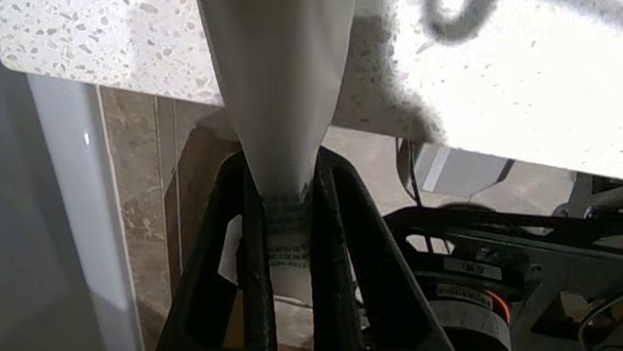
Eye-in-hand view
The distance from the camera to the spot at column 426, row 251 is 43.1 centimetres.
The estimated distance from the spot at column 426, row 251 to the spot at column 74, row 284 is 57.9 centimetres.
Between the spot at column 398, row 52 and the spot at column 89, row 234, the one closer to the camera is the spot at column 398, row 52.
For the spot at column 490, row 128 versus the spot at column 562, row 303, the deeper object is the spot at column 562, row 303.
